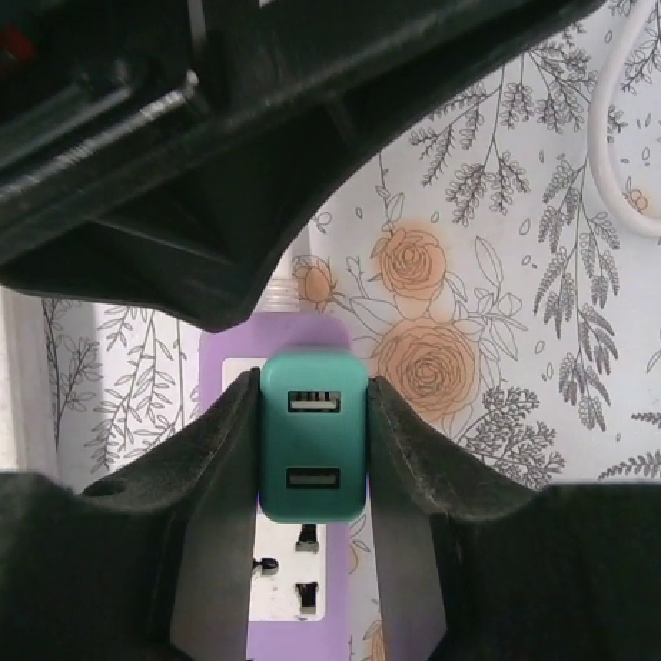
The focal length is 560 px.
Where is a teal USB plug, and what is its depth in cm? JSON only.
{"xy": [314, 432], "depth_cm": 13.2}
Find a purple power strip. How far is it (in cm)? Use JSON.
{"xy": [291, 590], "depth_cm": 17.8}
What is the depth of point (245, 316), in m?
0.147
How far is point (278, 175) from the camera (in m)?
0.105
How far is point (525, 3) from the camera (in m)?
0.068
